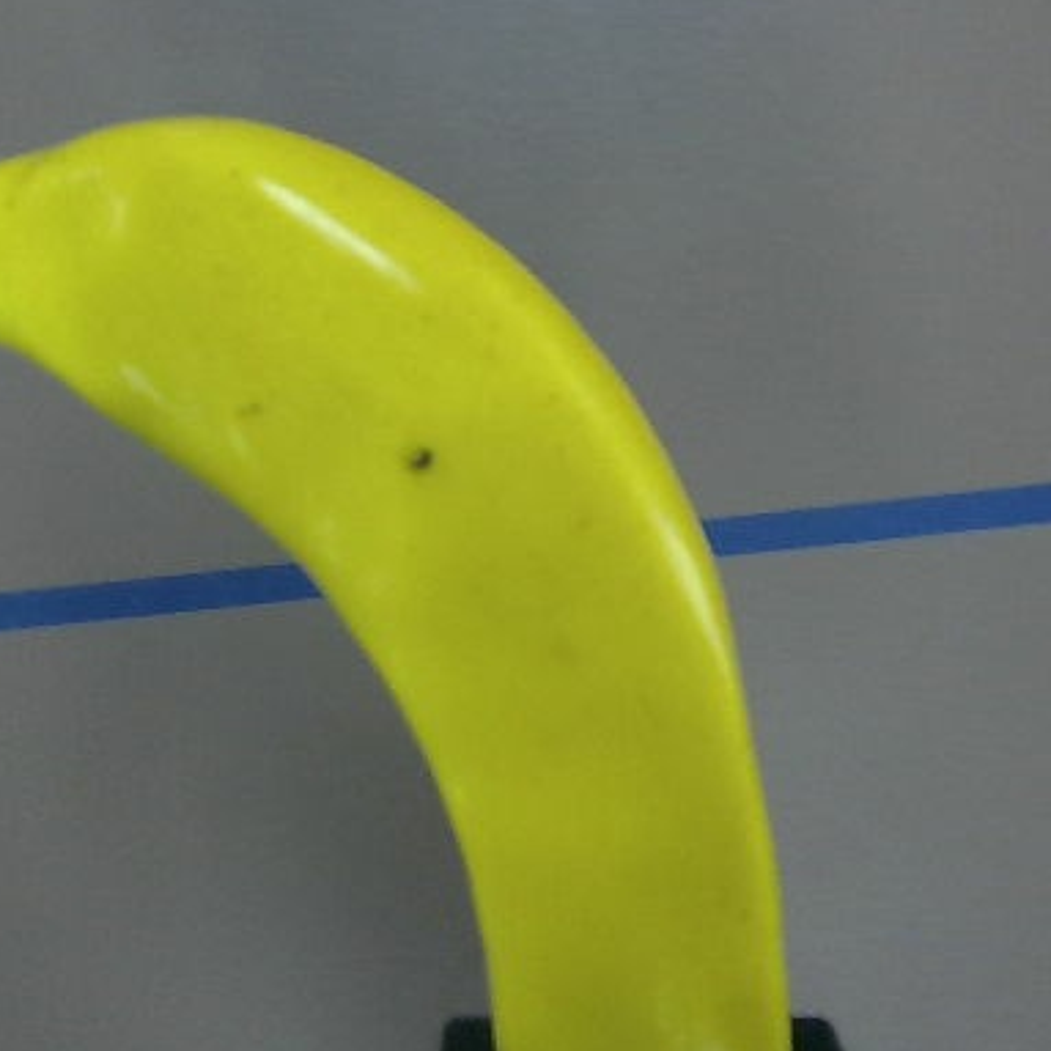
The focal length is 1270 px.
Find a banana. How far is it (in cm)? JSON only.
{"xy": [273, 308], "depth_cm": 12.2}
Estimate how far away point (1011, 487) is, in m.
0.327
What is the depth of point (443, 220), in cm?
13.0
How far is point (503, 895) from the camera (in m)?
0.127
